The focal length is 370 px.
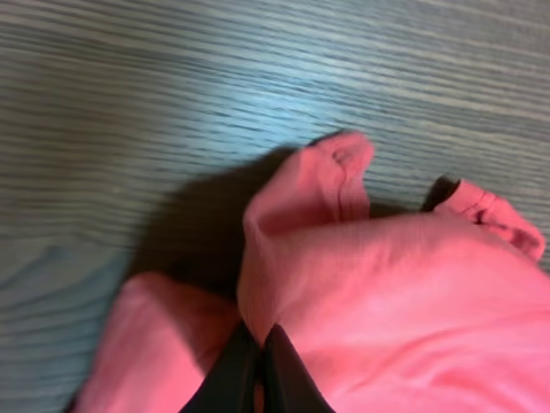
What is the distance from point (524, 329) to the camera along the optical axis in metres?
0.216

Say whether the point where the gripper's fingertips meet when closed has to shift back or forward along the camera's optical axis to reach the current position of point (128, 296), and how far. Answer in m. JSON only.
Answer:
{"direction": "forward", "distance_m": 0.070}

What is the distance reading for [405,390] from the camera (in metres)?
0.213

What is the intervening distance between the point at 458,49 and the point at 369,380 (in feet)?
0.581

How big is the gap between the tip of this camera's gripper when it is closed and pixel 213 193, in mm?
94

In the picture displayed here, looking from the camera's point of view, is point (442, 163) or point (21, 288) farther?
point (442, 163)

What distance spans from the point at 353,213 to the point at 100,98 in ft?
0.419

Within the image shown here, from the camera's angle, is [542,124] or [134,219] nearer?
[134,219]

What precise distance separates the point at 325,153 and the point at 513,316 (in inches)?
5.61

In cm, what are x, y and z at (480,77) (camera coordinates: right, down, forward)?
(10.5, -6.6, 19.3)

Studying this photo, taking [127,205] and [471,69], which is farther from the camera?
[471,69]

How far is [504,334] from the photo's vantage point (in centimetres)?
21.4

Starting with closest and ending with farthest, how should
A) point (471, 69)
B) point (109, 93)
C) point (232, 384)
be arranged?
point (232, 384), point (109, 93), point (471, 69)

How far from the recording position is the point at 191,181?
17.2cm

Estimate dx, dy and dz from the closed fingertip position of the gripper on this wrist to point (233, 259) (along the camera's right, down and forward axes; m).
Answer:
(-0.017, -0.007, 0.090)

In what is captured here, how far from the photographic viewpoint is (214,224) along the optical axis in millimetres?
179

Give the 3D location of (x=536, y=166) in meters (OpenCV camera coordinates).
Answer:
(0.147, -0.022, 0.214)

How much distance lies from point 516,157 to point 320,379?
16.1 cm

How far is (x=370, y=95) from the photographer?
182 millimetres

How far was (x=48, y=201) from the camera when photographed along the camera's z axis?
6.31 inches

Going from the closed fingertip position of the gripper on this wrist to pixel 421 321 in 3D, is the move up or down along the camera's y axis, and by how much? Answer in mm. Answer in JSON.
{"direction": "down", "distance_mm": 25}

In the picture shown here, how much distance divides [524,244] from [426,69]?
4.45 inches

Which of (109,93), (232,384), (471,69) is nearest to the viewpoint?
(232,384)

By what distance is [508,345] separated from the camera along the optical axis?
218 mm

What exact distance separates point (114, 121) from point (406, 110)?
13.9 cm

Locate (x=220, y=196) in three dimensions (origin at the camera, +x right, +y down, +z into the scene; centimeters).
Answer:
(-2.6, -0.5, 17.7)

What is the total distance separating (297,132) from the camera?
0.178m
